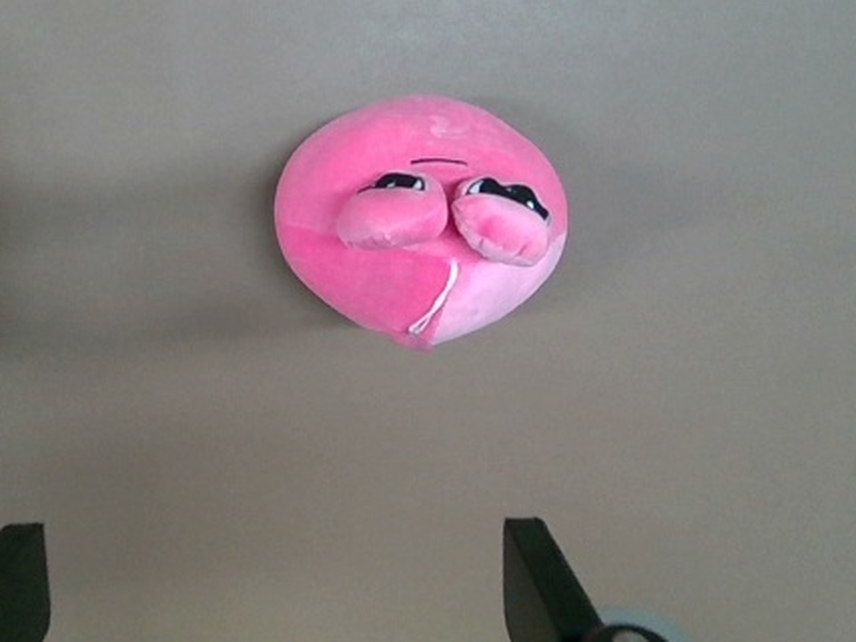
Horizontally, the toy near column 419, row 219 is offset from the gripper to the right.
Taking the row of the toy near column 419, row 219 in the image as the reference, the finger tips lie below it.
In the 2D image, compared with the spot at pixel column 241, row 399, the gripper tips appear lower.
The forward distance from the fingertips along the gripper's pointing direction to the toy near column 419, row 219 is 231 millimetres.
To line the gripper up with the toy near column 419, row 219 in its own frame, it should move 59 millimetres to the right and 49 millimetres up.
